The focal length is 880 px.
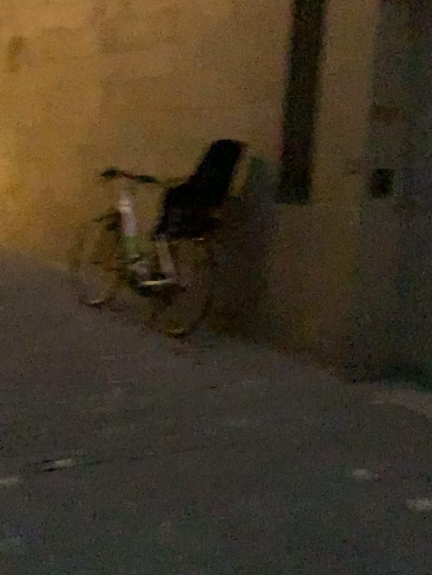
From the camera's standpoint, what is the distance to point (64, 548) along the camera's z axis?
9.67ft

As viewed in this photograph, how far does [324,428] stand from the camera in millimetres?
4120

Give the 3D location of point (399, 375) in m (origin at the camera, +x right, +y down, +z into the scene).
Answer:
(1.01, 0.48, 4.92)

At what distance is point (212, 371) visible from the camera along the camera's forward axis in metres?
5.02

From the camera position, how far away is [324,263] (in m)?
4.90

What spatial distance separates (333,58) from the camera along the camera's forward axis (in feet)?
15.7

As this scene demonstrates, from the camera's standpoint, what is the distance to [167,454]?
3.80m

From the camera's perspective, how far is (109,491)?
341 centimetres

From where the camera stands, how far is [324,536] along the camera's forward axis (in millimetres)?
3052

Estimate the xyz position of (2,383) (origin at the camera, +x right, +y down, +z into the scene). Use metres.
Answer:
(-1.13, 0.50, 4.70)

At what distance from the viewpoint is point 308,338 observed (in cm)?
503
